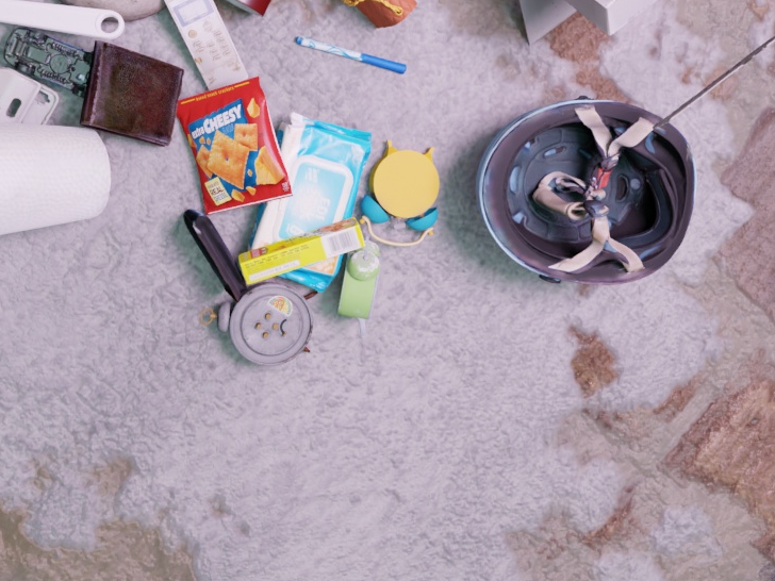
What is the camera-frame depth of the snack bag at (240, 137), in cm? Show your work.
Edge pixels: (215, 89), (248, 206)
Actual size across the line of sight ≈ 14.4 cm
Size in pixels = √((248 - 215)² + (206 - 89)²) = 122 px
Focal length ≈ 980 px
Distance from the camera = focal length × actual size / size in pixels = 980 × 14.4 / 122 = 115.7 cm
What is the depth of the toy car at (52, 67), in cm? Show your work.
Edge pixels: (5, 42), (89, 76)
Actual size across the line of sight ≈ 10.6 cm
Size in pixels = √((89 - 5)² + (76 - 42)²) = 91 px
Distance from the camera = focal length × actual size / size in pixels = 980 × 10.6 / 91 = 114.2 cm
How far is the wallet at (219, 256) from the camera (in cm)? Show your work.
Edge pixels: (189, 209), (242, 295)
Actual size across the line of sight ≈ 12.2 cm
Size in pixels = √((242 - 189)² + (295 - 209)²) = 101 px
Distance from the camera = focal length × actual size / size in pixels = 980 × 12.2 / 101 = 118.4 cm
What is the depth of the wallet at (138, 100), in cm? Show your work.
Edge pixels: (87, 83), (177, 106)
Actual size across the line of sight ≈ 10.8 cm
Size in pixels = √((177 - 87)² + (106 - 83)²) = 93 px
Distance from the camera = focal length × actual size / size in pixels = 980 × 10.8 / 93 = 113.8 cm
